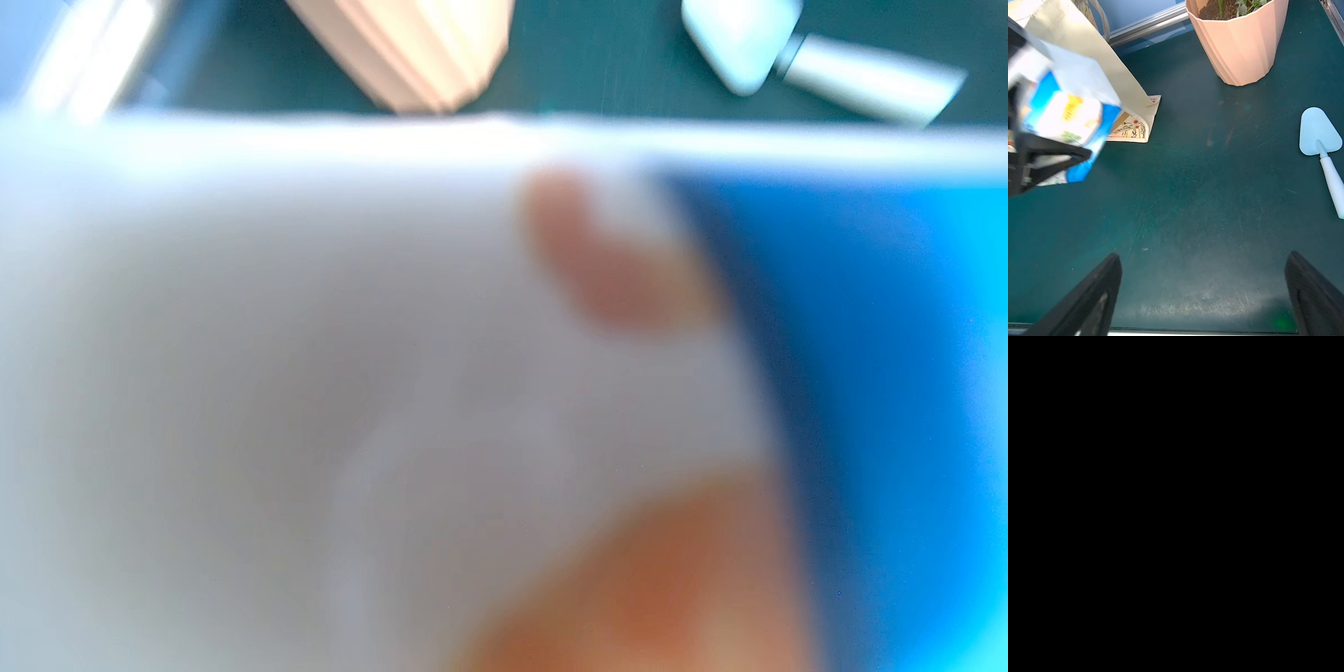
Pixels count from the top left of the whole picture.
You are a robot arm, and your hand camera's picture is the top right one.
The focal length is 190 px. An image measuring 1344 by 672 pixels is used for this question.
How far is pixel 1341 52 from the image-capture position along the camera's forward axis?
1.231ft

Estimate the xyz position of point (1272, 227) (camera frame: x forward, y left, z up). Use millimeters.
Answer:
(335, -181, -102)

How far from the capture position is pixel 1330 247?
0.291 metres

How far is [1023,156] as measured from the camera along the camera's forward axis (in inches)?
8.45

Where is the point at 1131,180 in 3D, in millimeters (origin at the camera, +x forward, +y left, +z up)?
(493, 107, -29)

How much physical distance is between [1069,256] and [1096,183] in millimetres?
171

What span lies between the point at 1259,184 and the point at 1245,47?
0.250 m

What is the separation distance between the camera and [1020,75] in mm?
196

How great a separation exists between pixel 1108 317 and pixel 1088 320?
0.012m

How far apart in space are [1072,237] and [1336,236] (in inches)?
22.47

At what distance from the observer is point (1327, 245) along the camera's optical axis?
0.293m

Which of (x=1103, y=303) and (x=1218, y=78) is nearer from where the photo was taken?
(x=1103, y=303)

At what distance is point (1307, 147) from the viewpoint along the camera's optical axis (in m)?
0.342

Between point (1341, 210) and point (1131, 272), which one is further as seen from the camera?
point (1131, 272)

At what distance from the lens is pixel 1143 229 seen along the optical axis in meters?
0.439

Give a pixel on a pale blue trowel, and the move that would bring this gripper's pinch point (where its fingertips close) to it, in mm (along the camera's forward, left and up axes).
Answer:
(1321, 137), offset (239, -273, 103)

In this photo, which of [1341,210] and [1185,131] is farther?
[1185,131]

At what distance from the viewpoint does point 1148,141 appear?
1.680 feet
